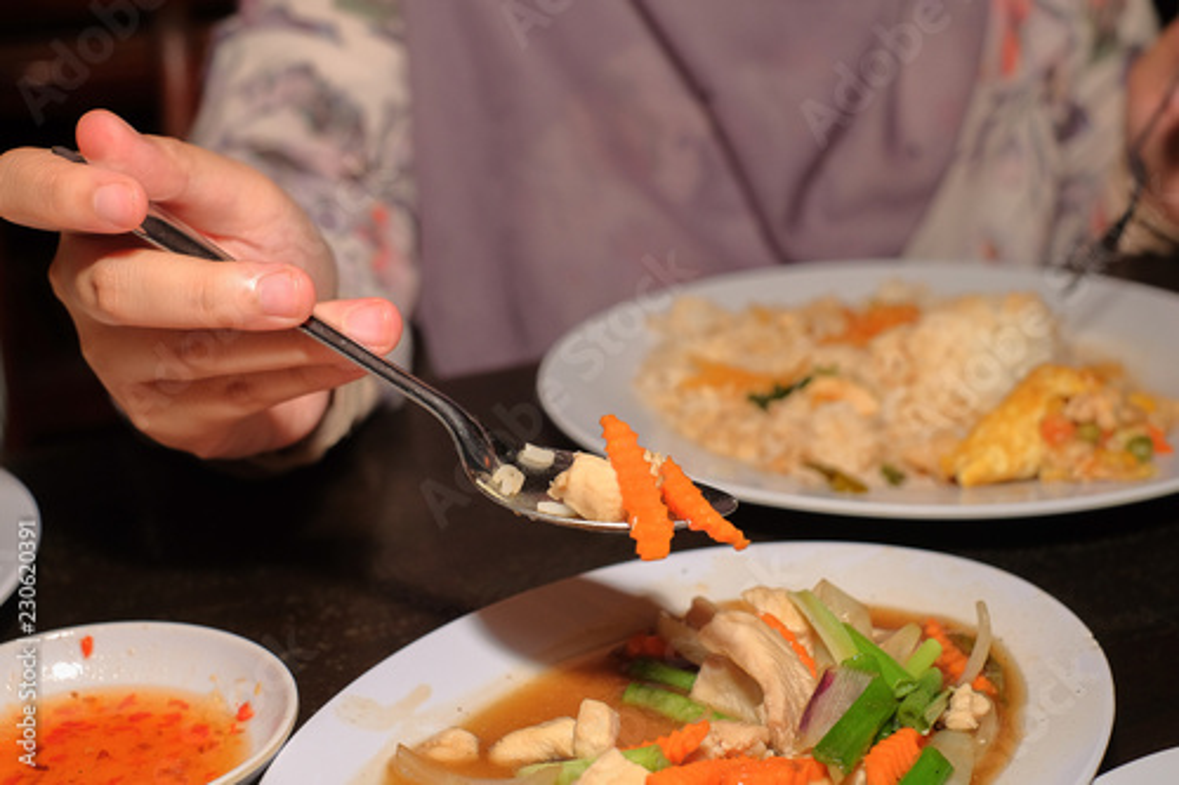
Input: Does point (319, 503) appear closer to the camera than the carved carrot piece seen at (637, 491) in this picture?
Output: No
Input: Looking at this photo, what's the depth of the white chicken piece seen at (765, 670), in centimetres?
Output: I'd say 44.8 cm.
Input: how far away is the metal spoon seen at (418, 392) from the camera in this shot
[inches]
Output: About 18.8 in.
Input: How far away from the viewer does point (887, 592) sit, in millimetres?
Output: That's 503 mm.
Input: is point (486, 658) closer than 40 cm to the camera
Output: No
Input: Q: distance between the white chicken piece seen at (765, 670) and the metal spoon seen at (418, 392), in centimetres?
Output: Estimated: 10.9 cm.
